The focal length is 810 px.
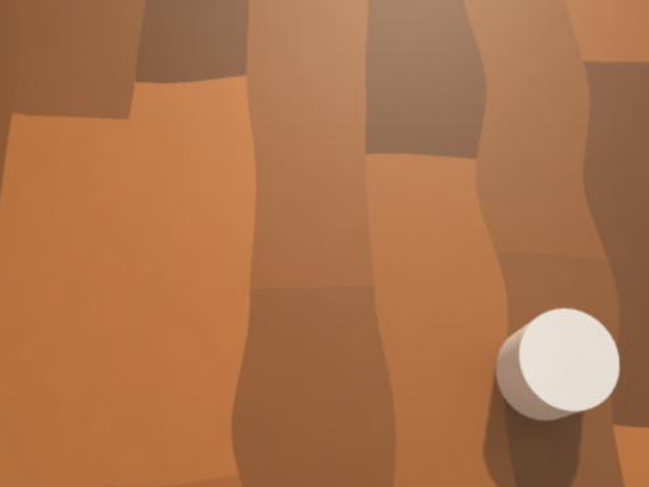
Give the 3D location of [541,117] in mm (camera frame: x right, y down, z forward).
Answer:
(64, -37, 238)

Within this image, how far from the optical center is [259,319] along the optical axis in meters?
0.213

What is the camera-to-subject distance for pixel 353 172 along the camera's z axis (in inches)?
8.99

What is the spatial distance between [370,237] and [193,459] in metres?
0.074

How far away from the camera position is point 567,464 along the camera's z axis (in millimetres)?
207

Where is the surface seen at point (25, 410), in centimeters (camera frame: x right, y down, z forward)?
(-7.4, 4.1, 20.2)

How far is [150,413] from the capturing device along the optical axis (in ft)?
0.668

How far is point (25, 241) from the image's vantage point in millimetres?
215

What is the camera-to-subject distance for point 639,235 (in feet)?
0.751

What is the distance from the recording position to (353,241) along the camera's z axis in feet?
0.728

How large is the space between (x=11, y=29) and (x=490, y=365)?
0.164m

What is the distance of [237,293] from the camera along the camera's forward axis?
0.215 m

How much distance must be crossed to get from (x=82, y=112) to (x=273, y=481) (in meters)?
0.113

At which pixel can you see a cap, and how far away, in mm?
(558,365), 194 mm
